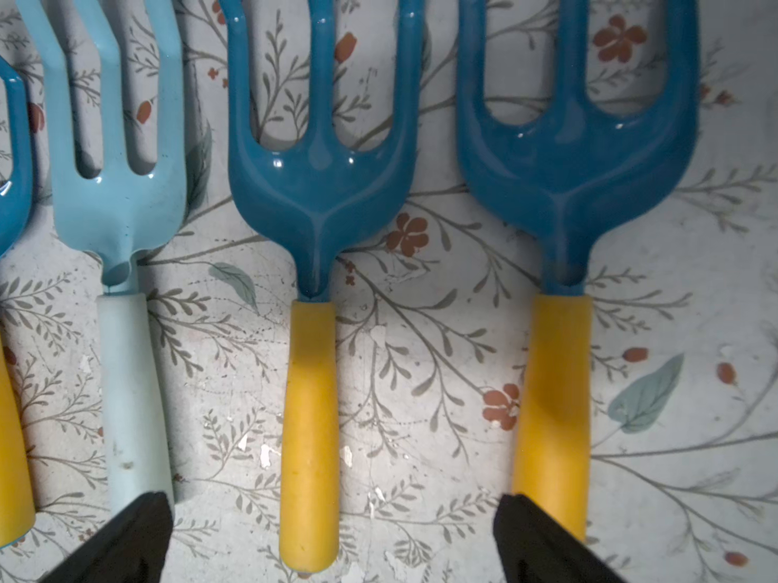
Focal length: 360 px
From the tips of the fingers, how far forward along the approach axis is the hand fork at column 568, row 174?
Counting only the direction the gripper points, the hand fork at column 568, row 174 is ahead of the jaw tips by 6.7 centimeters.
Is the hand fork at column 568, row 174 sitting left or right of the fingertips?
In the photo, the hand fork at column 568, row 174 is found to the right of the gripper.
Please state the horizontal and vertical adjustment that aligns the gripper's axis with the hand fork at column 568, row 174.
The sideways and vertical offset from the gripper's axis to the hand fork at column 568, row 174 is 7.8 centimeters to the right and 7.2 centimeters up.
